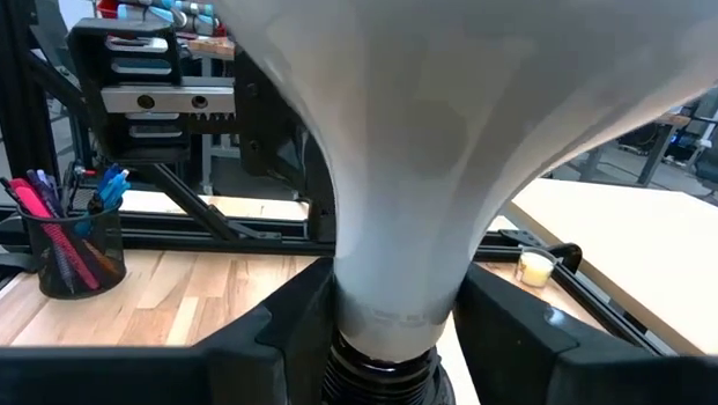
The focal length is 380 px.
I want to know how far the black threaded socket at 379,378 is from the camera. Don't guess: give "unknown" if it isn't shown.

0.098 m

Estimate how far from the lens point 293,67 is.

0.064 m

